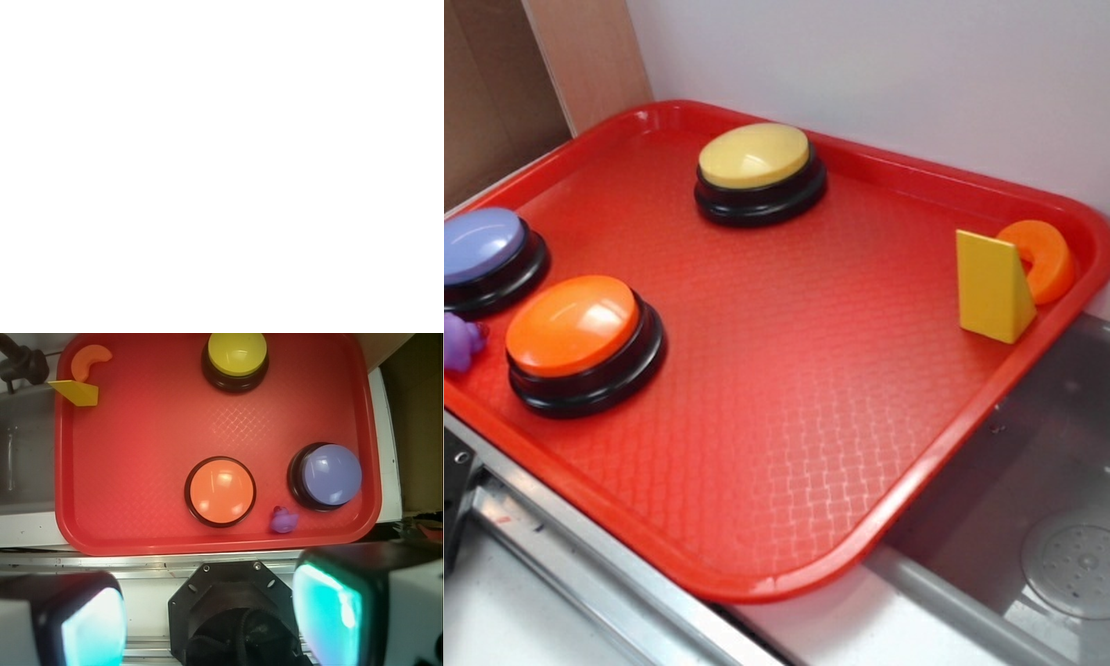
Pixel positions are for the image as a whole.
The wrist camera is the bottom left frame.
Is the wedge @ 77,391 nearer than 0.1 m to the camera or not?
No

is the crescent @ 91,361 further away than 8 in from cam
Yes

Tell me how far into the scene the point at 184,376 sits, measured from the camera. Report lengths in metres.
0.302

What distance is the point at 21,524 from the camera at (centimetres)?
30.0

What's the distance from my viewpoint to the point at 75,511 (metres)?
0.293

